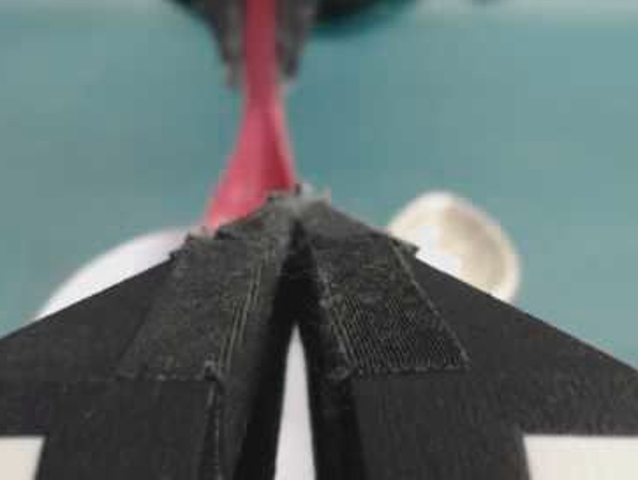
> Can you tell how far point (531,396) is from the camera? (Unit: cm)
6.8 cm, roughly.
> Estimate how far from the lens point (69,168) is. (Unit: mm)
Depth: 557 mm.
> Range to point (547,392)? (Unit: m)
Around 0.069 m.
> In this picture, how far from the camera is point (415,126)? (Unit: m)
That's 0.606 m.
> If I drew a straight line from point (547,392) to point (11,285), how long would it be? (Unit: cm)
Best guess: 44.6 cm.
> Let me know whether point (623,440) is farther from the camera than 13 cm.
no
